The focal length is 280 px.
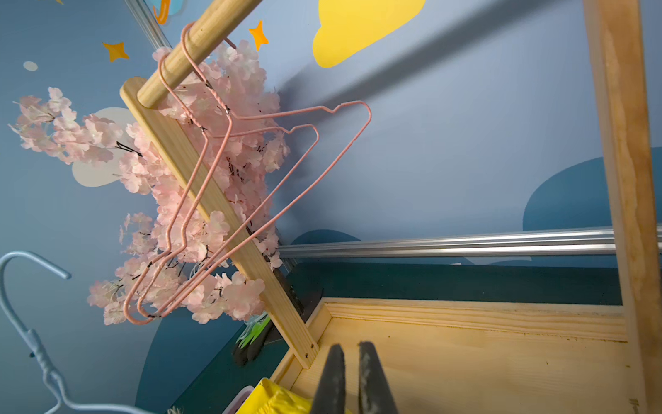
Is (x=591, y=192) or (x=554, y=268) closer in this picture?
(x=591, y=192)

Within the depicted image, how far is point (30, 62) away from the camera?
0.679 meters

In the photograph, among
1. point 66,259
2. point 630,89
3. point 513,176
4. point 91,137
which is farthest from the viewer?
point 66,259

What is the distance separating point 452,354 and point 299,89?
23.33 inches

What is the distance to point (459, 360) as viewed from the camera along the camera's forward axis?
1.485ft

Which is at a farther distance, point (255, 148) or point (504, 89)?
point (255, 148)

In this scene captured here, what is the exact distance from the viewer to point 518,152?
1.481ft

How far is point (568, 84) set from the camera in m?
0.373

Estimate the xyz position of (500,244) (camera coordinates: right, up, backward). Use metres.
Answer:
(0.331, -0.068, -0.523)

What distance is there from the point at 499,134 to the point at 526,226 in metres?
0.177

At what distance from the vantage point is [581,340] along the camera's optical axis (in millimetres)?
383

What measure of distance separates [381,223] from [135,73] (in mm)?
806

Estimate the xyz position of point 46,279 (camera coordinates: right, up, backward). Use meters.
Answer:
(-0.620, -0.149, -0.650)

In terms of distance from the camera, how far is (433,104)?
1.624ft

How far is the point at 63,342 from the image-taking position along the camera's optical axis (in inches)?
25.98

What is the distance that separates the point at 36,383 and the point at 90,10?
33.10 inches

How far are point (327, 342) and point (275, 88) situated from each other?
57.5 centimetres

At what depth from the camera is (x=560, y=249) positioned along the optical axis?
45.4 centimetres

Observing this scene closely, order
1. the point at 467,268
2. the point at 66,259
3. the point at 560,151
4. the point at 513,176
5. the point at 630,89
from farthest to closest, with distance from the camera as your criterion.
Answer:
1. the point at 66,259
2. the point at 467,268
3. the point at 513,176
4. the point at 560,151
5. the point at 630,89

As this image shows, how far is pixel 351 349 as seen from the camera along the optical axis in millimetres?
583

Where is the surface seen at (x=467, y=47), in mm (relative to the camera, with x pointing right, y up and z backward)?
(214, 232, -421)

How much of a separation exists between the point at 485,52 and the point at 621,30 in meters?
0.294
